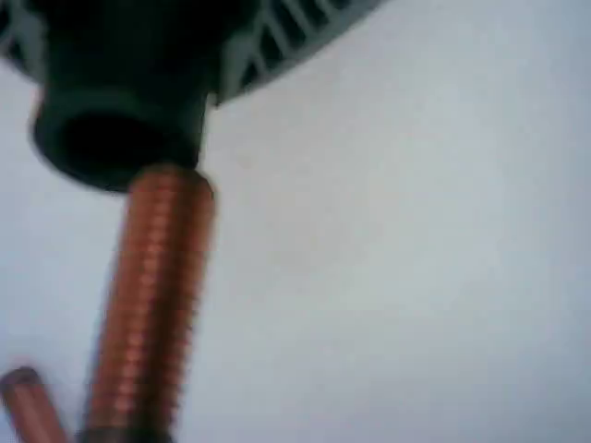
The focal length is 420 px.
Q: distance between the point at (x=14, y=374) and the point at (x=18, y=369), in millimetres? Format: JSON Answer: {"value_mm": 2}
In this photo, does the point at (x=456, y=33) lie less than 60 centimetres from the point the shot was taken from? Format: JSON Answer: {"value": true}
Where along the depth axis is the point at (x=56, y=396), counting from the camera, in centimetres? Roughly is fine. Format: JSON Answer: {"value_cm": 17}
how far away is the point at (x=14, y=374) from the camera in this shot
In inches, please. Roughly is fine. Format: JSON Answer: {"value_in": 7}
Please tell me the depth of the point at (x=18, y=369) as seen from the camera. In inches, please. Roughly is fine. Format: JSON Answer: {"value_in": 7}
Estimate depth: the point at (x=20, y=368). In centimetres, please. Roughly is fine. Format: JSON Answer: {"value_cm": 17}
